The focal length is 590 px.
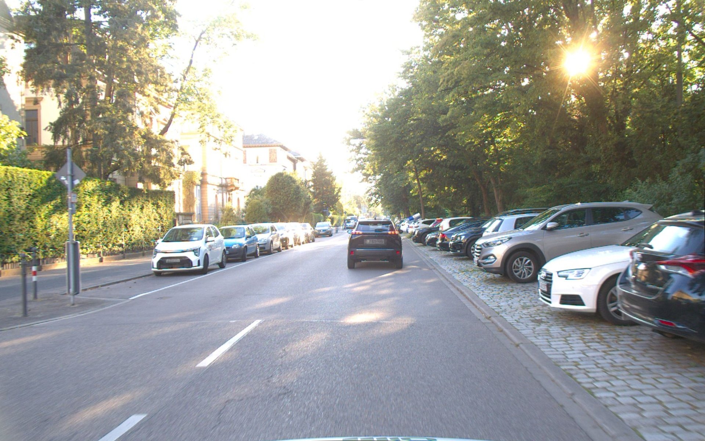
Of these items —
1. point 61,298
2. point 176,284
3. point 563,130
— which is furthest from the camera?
point 563,130

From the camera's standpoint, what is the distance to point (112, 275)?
61.4 ft

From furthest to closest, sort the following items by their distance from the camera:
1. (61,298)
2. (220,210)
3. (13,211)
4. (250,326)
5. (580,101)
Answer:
1. (220,210)
2. (580,101)
3. (13,211)
4. (61,298)
5. (250,326)

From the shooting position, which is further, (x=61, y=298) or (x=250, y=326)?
(x=61, y=298)

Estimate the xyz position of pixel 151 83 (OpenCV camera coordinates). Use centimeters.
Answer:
(-891, -547, 2560)

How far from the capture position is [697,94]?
2320 cm

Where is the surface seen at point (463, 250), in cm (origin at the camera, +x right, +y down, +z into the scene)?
(371, 111, 2097)

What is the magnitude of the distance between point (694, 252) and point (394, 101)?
3608 centimetres

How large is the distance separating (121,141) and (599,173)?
1998 centimetres

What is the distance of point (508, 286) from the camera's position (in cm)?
1306

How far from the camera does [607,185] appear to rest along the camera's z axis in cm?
2167

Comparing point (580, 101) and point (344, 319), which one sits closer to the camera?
point (344, 319)

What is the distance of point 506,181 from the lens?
126 feet

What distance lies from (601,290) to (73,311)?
9.28 metres

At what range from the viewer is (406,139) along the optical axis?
46096mm

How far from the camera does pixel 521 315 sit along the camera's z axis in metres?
9.37

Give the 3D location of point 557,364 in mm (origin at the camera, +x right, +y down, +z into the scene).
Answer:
(2135, 1500, 6349)

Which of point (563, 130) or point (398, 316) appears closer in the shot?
point (398, 316)

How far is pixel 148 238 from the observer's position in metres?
28.9

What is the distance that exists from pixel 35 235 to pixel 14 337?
1225cm

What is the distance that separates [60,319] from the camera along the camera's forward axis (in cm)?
1037

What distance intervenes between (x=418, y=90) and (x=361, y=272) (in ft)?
69.2

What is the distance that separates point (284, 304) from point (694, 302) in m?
7.21
